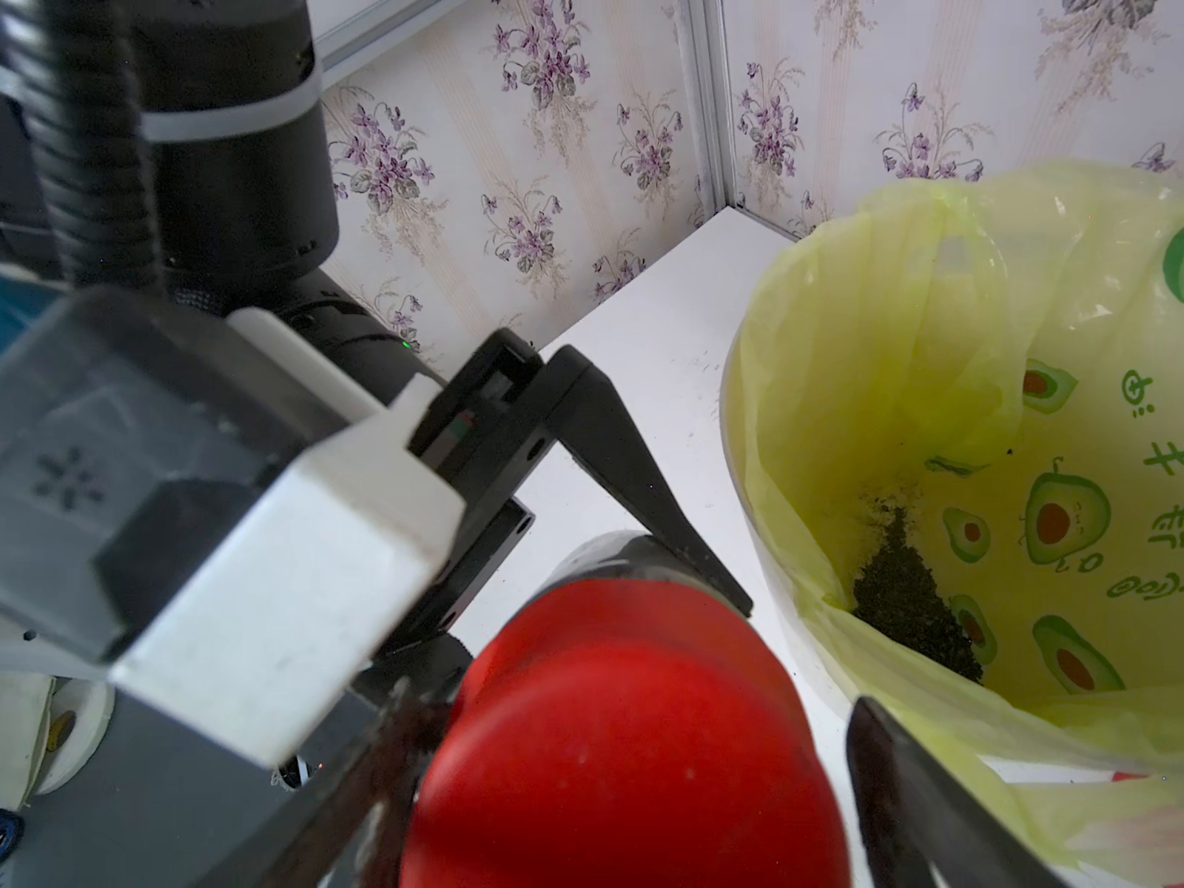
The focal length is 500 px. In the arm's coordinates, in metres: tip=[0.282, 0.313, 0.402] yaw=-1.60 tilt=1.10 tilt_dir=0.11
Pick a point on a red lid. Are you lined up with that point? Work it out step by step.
Red lid: at (624, 766)
Going straight down, the gripper lands at: (630, 725)
Offset right in the picture ~ 0.007 m
Offset up in the picture ~ -0.009 m
Picture right, in the arm's axes = (cos(yaw), sin(yaw)) = (cos(-1.60), sin(-1.60)) = (-0.029, -1.000)
Picture up, in the arm's axes = (-sin(yaw), cos(yaw)) = (1.000, -0.029)
Move = offset right * picture right + offset up * picture up = 0.007 * (-0.029, -1.000) + (-0.009) * (1.000, -0.029) = (-0.009, -0.007) m
Target = tip + move = (0.282, 0.313) + (-0.009, -0.007) = (0.273, 0.306) m
Distance to move = sqrt((-0.009)**2 + (-0.007)**2) = 0.011 m
Lined up (within 0.02 m)? 0.011 < 0.02, so yes
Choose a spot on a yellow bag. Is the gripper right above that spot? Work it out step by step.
Yellow bag: at (1034, 356)
Going straight down, the gripper lands at: (630, 725)
Offset right in the picture ~ 0.207 m
Offset up in the picture ~ 0.203 m
Picture right, in the arm's axes = (cos(yaw), sin(yaw)) = (cos(-1.60), sin(-1.60)) = (-0.029, -1.000)
Picture up, in the arm's axes = (-sin(yaw), cos(yaw)) = (1.000, -0.029)
Move = offset right * picture right + offset up * picture up = 0.207 * (-0.029, -1.000) + 0.203 * (1.000, -0.029) = (0.197, -0.213) m
Target = tip + move = (0.282, 0.313) + (0.197, -0.213) = (0.479, 0.100) m
Distance to move = sqrt(0.197**2 + (-0.213)**2) = 0.290 m
Lined up (within 0.02 m)? 0.290 >= 0.02, so no
